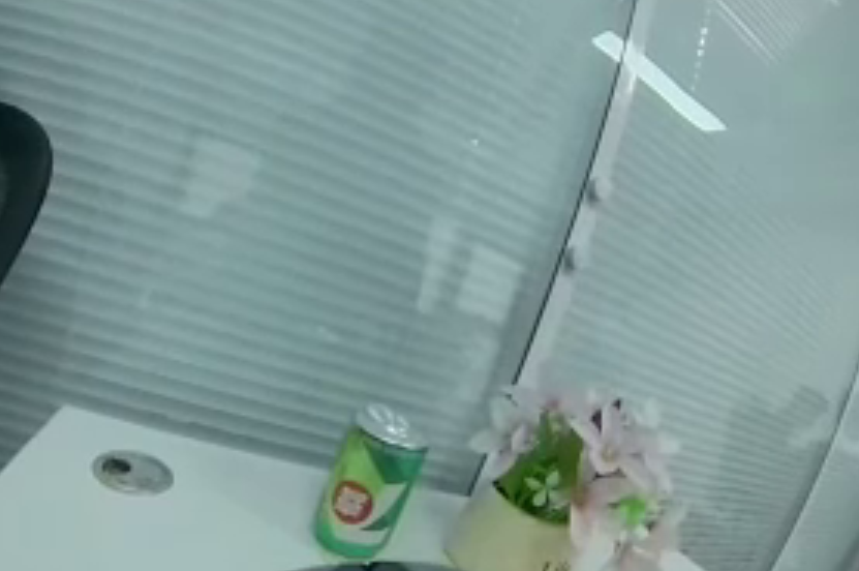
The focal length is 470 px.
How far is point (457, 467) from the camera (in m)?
0.612
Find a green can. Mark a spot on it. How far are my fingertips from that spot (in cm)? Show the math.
Where the fingertips would meet: at (410, 559), depth ≈ 11.0 cm
Green can: at (382, 457), depth ≈ 33.1 cm
Forward = object depth - fingertip depth = 33.1 - 11.0 = 22.1 cm
Right of the fingertips ≈ -0.4 cm
Down from the fingertips ≈ 2.8 cm
Straight-line distance = √(forward² + right² + down²) = √(22.1² + (-0.4)² + 2.8²) = 22.3 cm
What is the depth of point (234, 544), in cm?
31.5
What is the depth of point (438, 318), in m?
0.562
